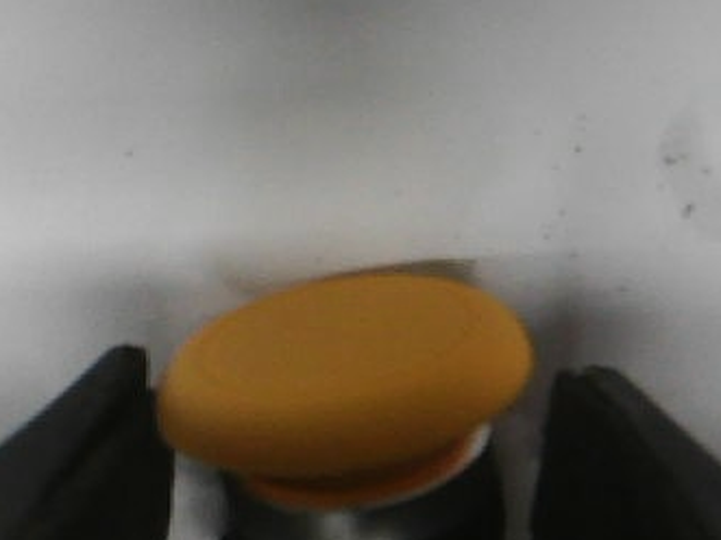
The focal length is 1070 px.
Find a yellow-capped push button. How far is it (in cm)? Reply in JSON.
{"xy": [340, 390], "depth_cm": 9.9}
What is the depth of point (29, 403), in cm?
12.6
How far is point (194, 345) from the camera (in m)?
0.107
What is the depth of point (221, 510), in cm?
13.0
